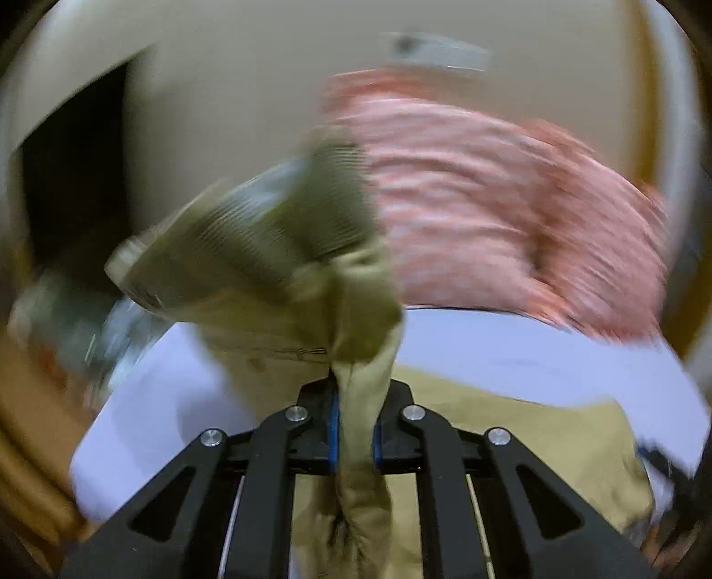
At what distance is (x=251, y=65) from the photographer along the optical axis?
0.434 m

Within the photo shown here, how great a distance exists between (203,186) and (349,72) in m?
0.441

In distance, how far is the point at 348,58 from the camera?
1.394 feet

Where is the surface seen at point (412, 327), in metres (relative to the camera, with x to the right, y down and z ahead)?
(0.083, 0.055, 0.400)

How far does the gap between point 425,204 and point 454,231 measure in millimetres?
64

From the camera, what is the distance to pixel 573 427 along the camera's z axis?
0.233m

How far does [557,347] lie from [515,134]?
1.310 ft

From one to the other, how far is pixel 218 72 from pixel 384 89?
39.0 centimetres

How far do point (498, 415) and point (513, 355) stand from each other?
149 millimetres

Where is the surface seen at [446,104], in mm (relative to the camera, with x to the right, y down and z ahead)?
(181, -370, 444)

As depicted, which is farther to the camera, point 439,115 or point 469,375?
point 439,115

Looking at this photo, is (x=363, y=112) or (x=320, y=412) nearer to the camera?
(x=320, y=412)

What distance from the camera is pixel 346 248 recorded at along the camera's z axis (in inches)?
3.39

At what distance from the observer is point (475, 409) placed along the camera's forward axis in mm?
251

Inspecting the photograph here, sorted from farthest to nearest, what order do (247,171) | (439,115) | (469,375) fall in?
(247,171) → (439,115) → (469,375)

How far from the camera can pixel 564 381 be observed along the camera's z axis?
0.314m

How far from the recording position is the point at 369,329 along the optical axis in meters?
0.089

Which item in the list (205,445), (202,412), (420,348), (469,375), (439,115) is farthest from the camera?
(439,115)

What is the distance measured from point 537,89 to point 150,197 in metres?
1.025

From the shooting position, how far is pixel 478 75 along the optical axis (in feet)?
1.326

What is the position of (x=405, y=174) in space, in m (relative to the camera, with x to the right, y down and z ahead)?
(0.083, -0.192, 0.431)

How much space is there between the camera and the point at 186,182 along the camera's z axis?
58.8 centimetres

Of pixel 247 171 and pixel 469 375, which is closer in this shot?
pixel 469 375
